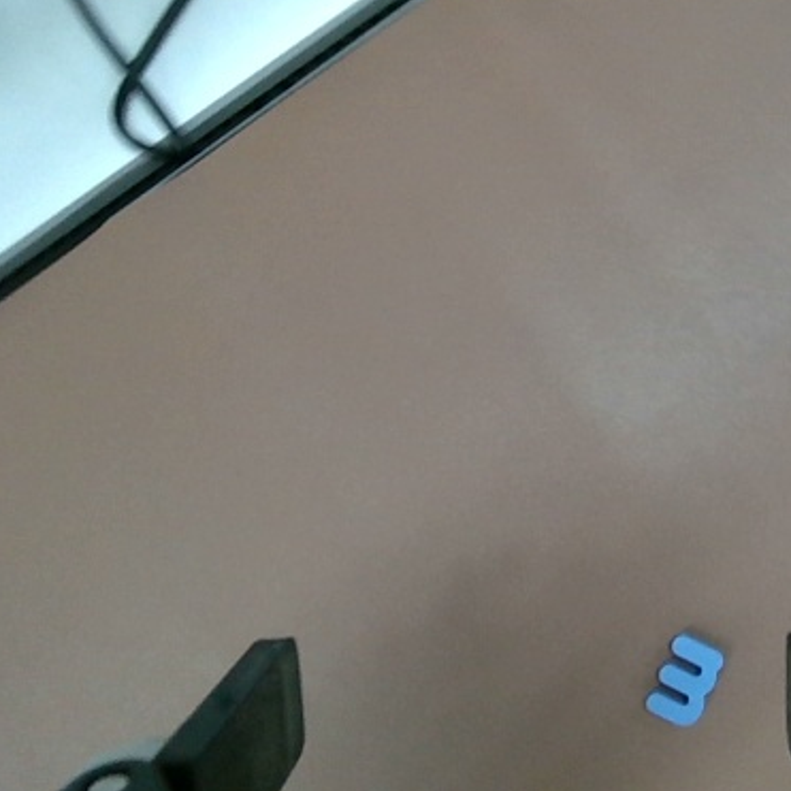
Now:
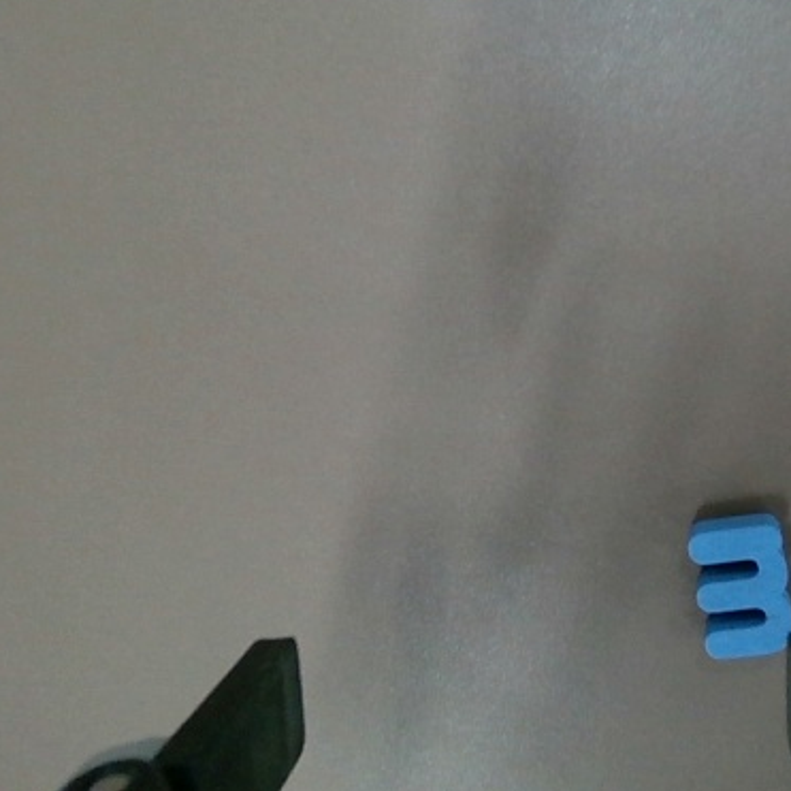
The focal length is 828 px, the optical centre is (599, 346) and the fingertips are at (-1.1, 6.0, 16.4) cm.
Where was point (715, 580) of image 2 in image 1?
[675, 666]
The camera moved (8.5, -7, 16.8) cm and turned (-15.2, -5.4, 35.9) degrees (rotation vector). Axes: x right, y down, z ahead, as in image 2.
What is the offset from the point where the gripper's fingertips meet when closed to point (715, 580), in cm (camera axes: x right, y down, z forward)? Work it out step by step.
Match in image 1: (675, 666)
Lens distortion: small
With the camera's turn undone = (675, 666) rotated by (15.2, 5.4, -35.9) degrees = (848, 326)
Parallax in y = 326 - 580 = -254 px
Pixels from centre = 326 - 346 = -20 px
Depth = (focal length × move down - pixels from centre × move ahead) / parallax = (828 × (-7) - (-20) × 16.8) / (-254) = (-5796 - (-336)) / (-254) = -5460 / (-254) = 21.5 cm
Right of the camera = (x - centre x) × depth / focal length = (715 - 599) × 21.5 / 828 = 3.0 cm
Down from the camera = (y - centre y) × depth / focal length = (580 - 346) × 21.5 / 828 = 6.1 cm
From the fingertips = (right, down, depth) - fingertips = (3.0, 6.1, 21.5) - (-1.1, 6.0, 16.4) = (4.1, 0.1, 5.1) cm
Would closing now pinch that exact spot? no
